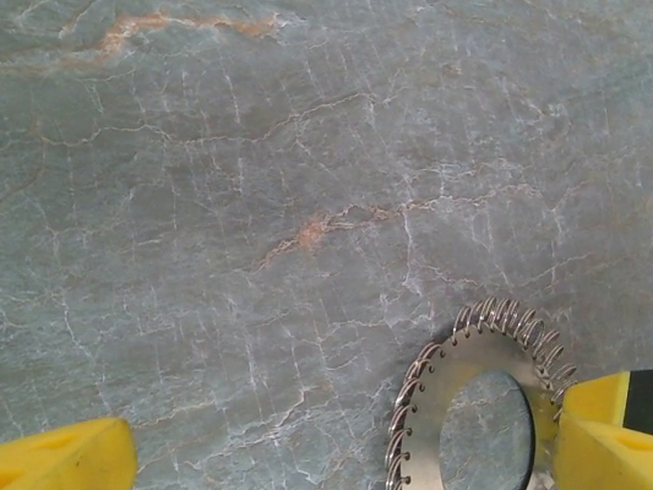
which one is more distant point <88, 0> or point <404, 305>
Reply in plain English.
=> The more distant is point <404, 305>.
depth from camera for point <355, 0>
Reply in plain English.
=> About 26.9 cm from the camera.
What is the depth value of point <538, 251>? Reply in plain English.
=> That's 32.6 cm.
What is the depth value of point <180, 255>? Reply in plain English.
=> Maybe 19.4 cm.
camera to point <411, 170> distance pls
Reply in plain English.
=> I'd estimate 27.2 cm.
From point <355, 0>, how far is point <411, 170>? Reply in plain English.
=> It's about 9.8 cm.
